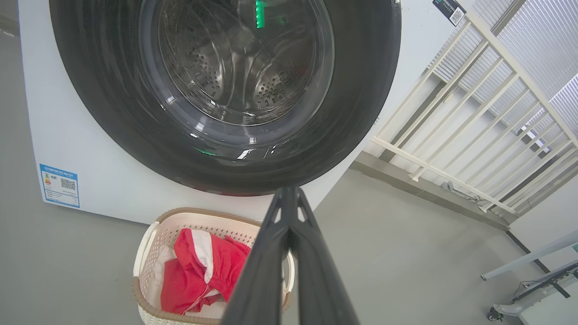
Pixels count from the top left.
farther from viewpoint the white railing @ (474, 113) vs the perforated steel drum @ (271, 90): the white railing
